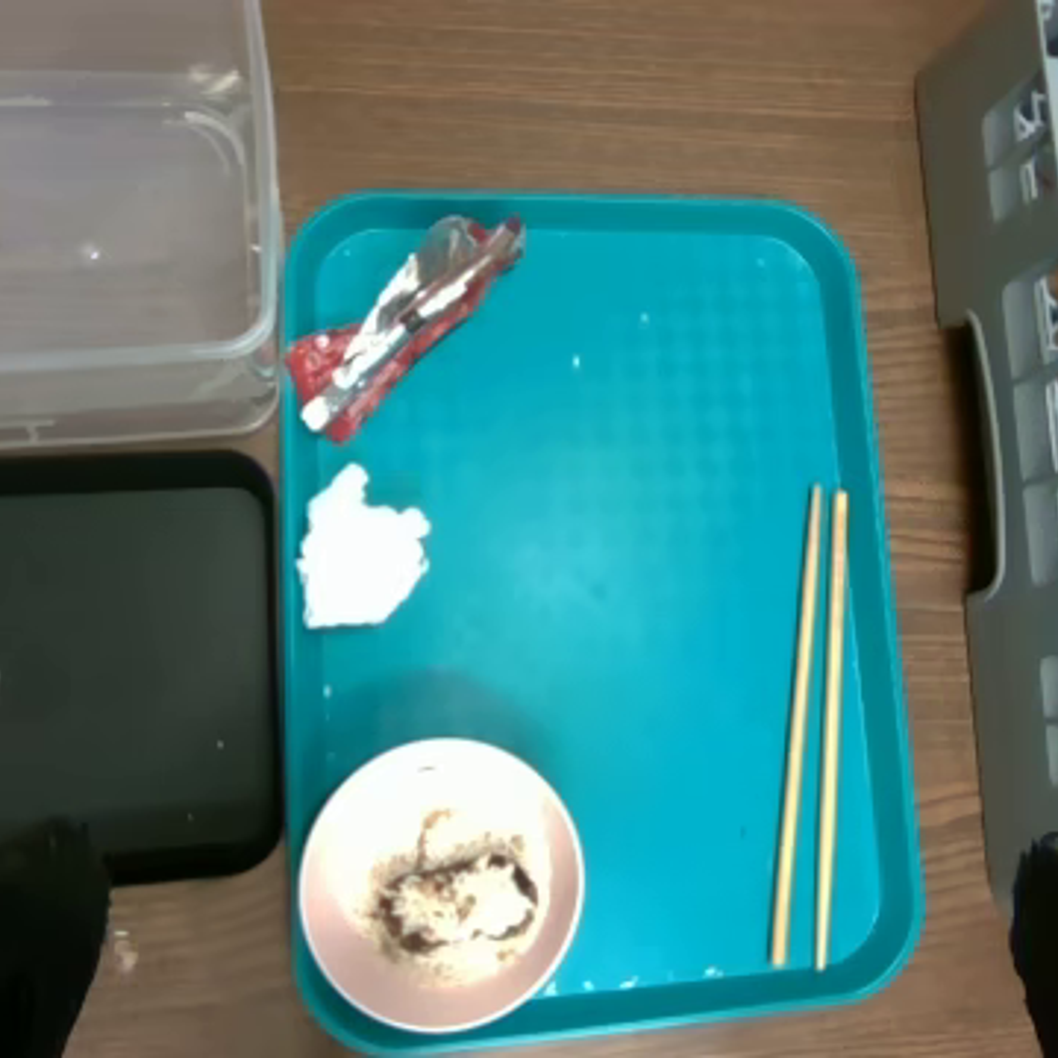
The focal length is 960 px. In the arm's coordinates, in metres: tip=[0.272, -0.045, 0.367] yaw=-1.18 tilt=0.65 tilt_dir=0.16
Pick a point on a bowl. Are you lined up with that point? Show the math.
Bowl: at (454, 777)
Spot straight below the gripper: (426, 740)
Offset right in the picture ≈ 0.013 m
Offset up in the picture ≈ -0.017 m
Picture right, in the arm's axes = (cos(yaw), sin(yaw)) = (cos(-1.18), sin(-1.18)) = (0.381, -0.925)
Picture up, in the arm's axes = (-sin(yaw), cos(yaw)) = (0.925, 0.381)
Move = offset right × picture right + offset up × picture up = 0.013 × (0.381, -0.925) + (-0.017) × (0.925, 0.381) = (-0.011, -0.019) m
New position = tip + move = (0.272, -0.045) + (-0.011, -0.019) = (0.261, -0.064) m
Distance to move = √((-0.011)² + (-0.019)²) = 0.022 m
Lined up (within 0.02 m)? 0.022 ≥ 0.02, so no
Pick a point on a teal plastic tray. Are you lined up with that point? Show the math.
Teal plastic tray: at (615, 427)
Spot straight below the gripper: (426, 740)
Offset right in the picture ≈ 0.093 m
Offset up in the picture ≈ 0.158 m
Picture right, in the arm's axes = (cos(yaw), sin(yaw)) = (cos(-1.18), sin(-1.18)) = (0.381, -0.925)
Picture up, in the arm's axes = (-sin(yaw), cos(yaw)) = (0.925, 0.381)
Move = offset right × picture right + offset up × picture up = 0.093 × (0.381, -0.925) + 0.158 × (0.925, 0.381) = (0.182, -0.026) m
New position = tip + move = (0.272, -0.045) + (0.182, -0.026) = (0.454, -0.071) m
Distance to move = √(0.182² + (-0.026)²) = 0.184 m
Lined up (within 0.02 m)? 0.184 ≥ 0.02, so no
